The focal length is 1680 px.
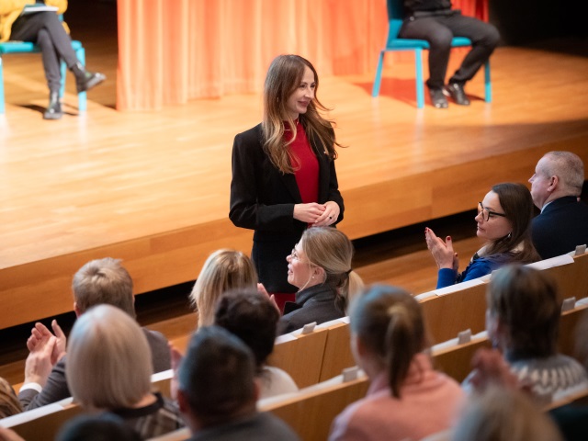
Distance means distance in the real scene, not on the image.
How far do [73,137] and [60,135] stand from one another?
0.09 meters

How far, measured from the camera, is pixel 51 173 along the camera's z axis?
8.39m

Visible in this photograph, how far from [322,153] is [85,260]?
165 cm

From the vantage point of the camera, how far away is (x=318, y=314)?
16.0 ft

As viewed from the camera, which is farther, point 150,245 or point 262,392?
point 150,245

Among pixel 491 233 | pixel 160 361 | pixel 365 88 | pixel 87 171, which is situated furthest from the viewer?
pixel 365 88

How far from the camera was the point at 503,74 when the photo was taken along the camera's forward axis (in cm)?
1218

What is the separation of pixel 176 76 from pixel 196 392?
7770 mm

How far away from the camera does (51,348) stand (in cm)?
466

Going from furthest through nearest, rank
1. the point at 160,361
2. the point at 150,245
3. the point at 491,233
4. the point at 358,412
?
1. the point at 150,245
2. the point at 491,233
3. the point at 160,361
4. the point at 358,412

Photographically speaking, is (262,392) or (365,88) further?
(365,88)

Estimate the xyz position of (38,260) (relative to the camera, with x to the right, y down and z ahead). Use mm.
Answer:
(-996, 156, 6550)

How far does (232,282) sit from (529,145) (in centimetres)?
484

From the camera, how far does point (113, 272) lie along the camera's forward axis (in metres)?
4.48

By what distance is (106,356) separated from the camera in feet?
10.6

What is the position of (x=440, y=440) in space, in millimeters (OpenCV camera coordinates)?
(250, 376, 2875)

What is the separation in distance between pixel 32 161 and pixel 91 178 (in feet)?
1.78

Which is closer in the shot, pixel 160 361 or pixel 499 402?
pixel 499 402

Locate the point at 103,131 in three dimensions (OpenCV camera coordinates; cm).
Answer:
(-109, -50, 959)

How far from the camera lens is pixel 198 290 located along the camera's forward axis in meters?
4.61

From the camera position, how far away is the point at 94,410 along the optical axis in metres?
3.28

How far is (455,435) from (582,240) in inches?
132

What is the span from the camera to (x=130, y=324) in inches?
132
